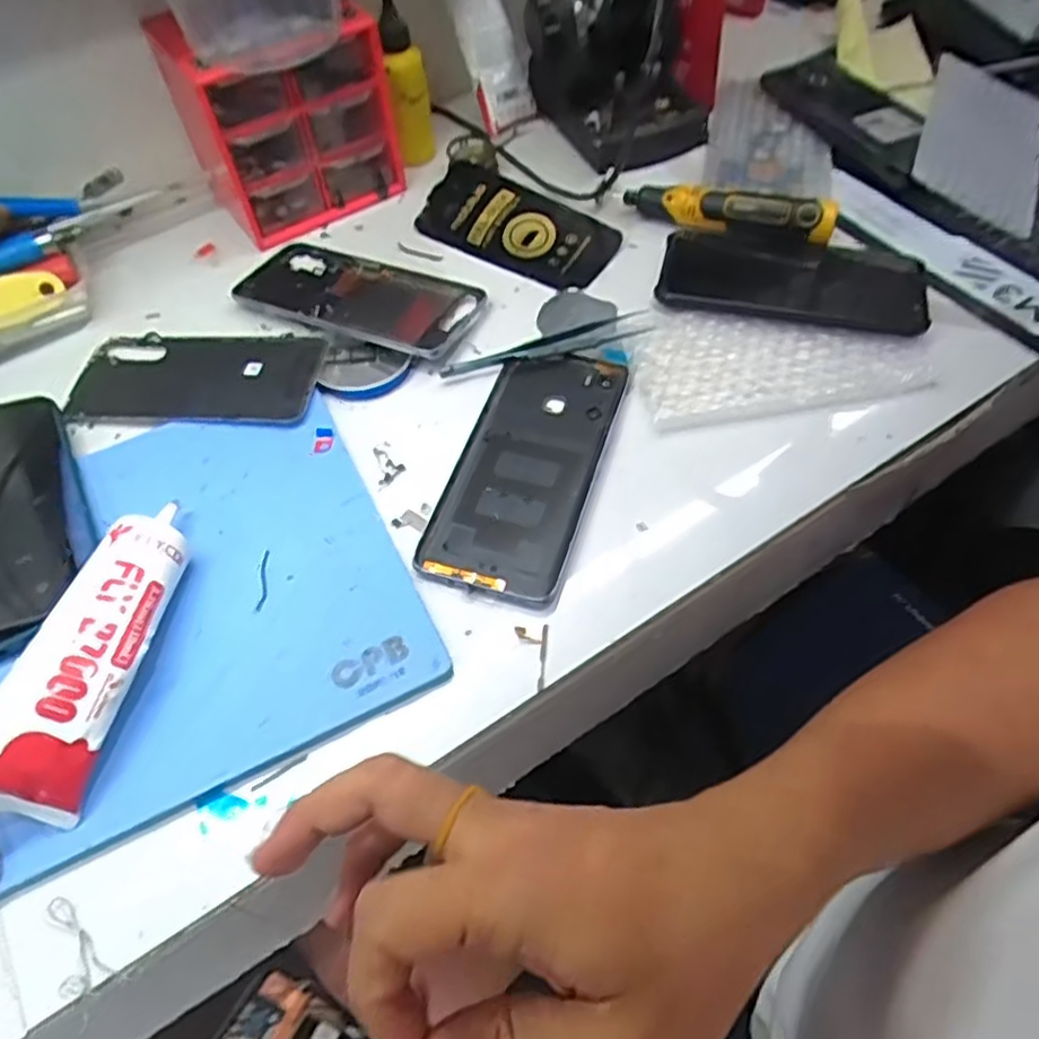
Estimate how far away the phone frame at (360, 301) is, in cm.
49.8
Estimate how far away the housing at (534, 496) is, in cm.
41.7
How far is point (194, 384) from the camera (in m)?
0.459
